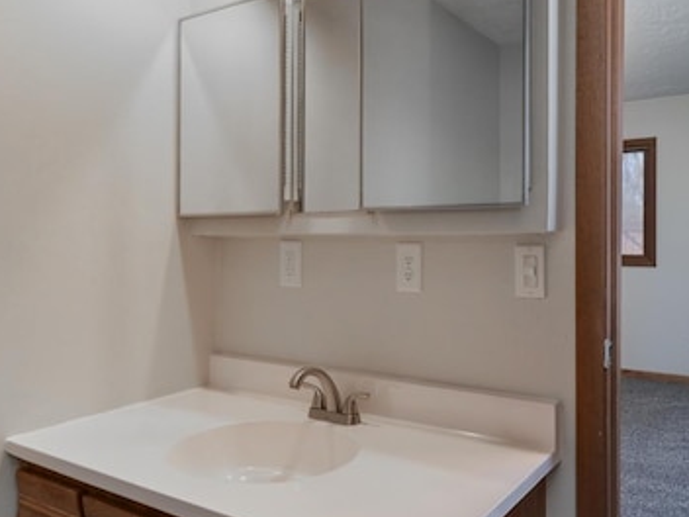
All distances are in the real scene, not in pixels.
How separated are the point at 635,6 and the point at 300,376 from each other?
254 centimetres

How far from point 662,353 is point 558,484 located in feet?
13.6

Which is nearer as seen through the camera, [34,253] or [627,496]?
[34,253]

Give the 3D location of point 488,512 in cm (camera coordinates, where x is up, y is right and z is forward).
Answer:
(-41, 24, 94)

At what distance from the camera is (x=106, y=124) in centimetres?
161

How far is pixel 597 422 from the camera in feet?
3.68

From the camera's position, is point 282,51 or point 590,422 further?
point 282,51

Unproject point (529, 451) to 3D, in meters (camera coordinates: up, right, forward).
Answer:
(-0.40, 0.39, 1.18)

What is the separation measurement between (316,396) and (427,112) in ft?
2.49

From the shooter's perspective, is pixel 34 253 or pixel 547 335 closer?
pixel 547 335

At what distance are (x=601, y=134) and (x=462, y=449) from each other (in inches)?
27.9

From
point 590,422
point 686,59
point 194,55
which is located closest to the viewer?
point 590,422

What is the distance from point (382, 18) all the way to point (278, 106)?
0.36m

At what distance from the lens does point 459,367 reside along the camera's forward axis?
1344 mm

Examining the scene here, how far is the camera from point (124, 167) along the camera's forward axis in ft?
5.43

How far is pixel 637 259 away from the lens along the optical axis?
4742 mm

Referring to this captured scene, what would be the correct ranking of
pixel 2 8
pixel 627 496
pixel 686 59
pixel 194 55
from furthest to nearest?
pixel 686 59, pixel 627 496, pixel 194 55, pixel 2 8

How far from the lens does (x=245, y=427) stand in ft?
4.94

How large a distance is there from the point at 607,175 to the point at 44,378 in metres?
1.36

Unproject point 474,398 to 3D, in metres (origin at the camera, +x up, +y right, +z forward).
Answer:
(-0.31, 0.29, 1.28)

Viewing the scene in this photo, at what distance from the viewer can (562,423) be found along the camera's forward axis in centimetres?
117

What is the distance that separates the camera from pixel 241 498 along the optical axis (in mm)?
1057

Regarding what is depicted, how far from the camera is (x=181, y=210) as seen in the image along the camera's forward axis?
69.7 inches
